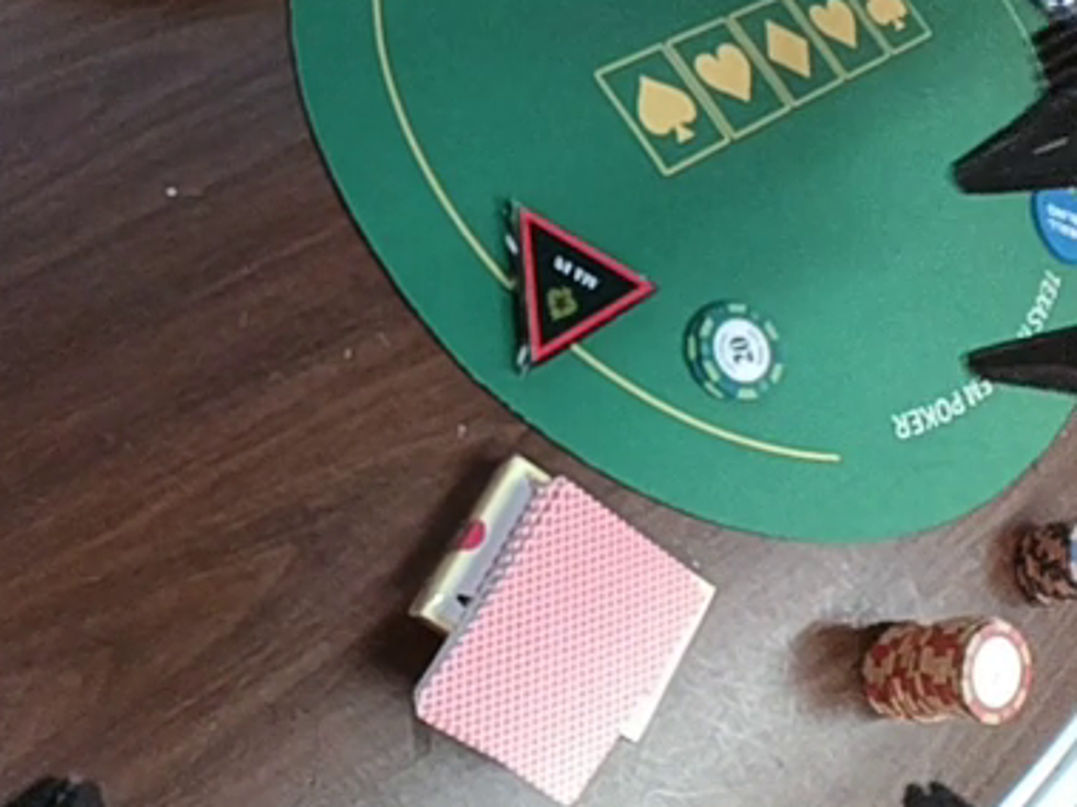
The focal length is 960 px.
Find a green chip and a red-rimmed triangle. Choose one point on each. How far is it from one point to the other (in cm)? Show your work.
Green chip: at (731, 348), depth ≈ 38.2 cm
Red-rimmed triangle: at (575, 285), depth ≈ 36.5 cm
Difference in the image plane ≈ 7.0 cm
Depth difference = 38.2 − 36.5 = 1.7 cm
Total distance = √(difference in the image plane² + depth difference²) = √(7.0² + 1.7²) = 7.2 cm
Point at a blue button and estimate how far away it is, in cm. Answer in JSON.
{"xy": [1067, 234], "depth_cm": 47.3}
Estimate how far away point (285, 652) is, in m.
0.310
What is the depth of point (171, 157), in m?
0.346
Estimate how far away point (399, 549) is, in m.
0.331
